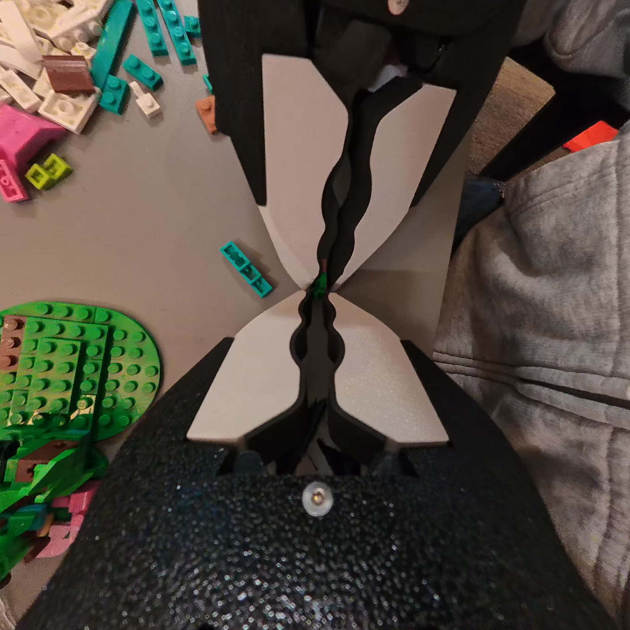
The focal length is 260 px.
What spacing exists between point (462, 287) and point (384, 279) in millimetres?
106

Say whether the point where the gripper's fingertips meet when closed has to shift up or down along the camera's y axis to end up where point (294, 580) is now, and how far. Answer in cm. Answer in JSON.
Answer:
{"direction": "down", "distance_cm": 5.0}

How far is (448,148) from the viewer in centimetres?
9.9

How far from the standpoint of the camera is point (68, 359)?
0.386ft

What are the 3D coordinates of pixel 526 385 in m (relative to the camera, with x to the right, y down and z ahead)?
(0.108, 0.036, 0.135)

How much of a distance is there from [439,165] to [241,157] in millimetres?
75

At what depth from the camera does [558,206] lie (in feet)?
0.494

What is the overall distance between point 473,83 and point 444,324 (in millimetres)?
168

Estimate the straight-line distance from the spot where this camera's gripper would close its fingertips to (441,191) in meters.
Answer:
0.108

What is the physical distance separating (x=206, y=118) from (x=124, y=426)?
0.520 ft

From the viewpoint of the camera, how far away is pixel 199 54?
0.459ft

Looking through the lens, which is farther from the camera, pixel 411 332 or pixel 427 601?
pixel 411 332

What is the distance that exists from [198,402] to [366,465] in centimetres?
4.9

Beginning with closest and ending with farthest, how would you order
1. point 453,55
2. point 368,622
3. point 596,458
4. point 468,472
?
point 368,622 → point 468,472 → point 453,55 → point 596,458

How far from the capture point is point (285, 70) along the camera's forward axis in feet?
0.232

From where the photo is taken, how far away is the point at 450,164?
0.552 feet

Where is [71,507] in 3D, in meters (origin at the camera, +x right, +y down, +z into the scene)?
(-0.104, 0.082, 0.113)

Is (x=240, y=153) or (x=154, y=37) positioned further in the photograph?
(x=154, y=37)

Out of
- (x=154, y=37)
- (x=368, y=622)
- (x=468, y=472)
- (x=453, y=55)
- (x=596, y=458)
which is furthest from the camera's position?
(x=154, y=37)

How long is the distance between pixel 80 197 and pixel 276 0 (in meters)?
0.125

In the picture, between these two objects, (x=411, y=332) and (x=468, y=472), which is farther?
(x=411, y=332)

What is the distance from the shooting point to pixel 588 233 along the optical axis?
0.128m

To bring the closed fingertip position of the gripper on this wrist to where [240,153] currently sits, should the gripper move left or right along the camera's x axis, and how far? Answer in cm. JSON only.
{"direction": "left", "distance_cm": 2.3}

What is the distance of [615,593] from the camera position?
0.341 ft

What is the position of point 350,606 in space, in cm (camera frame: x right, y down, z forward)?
(0.5, 4.2, 3.8)

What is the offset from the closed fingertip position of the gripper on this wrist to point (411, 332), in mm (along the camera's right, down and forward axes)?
(59, 20, 18)

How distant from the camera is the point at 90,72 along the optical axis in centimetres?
12.7
